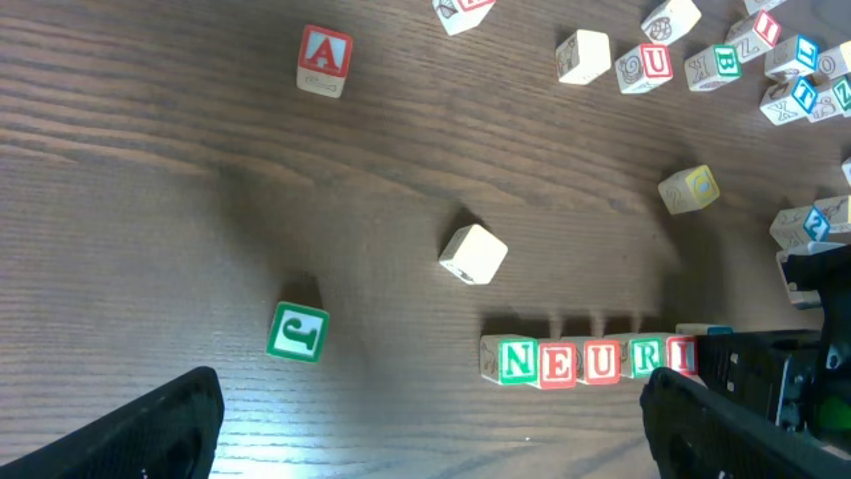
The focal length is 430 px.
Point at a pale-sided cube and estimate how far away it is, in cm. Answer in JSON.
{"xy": [583, 53], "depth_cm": 33.4}
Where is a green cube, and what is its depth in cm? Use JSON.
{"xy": [299, 326], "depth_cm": 24.8}
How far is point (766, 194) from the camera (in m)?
0.42
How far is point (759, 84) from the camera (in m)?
0.44
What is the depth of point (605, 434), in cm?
33.9
